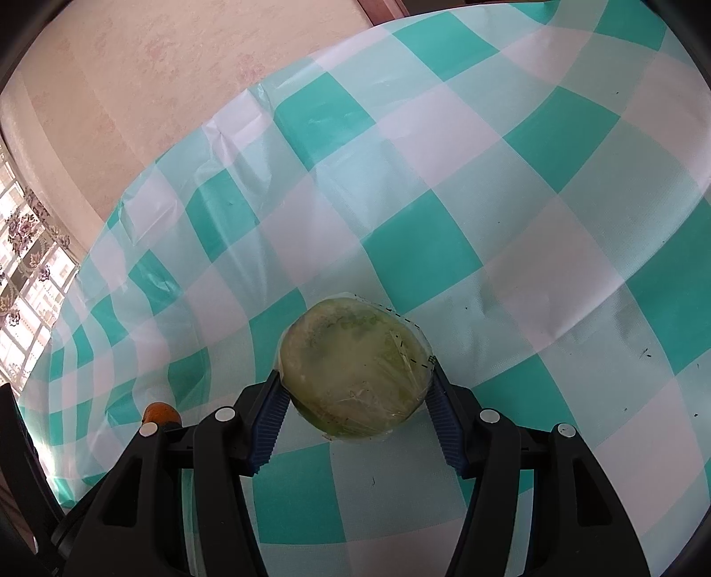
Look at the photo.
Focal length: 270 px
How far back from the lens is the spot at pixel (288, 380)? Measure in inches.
4.0in
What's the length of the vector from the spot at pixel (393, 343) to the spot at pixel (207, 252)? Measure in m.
0.177m
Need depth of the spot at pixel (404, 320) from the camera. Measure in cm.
12.1cm
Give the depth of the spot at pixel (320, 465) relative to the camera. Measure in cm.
12.0cm
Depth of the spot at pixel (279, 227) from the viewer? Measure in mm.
187mm
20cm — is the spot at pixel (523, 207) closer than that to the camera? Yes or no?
yes
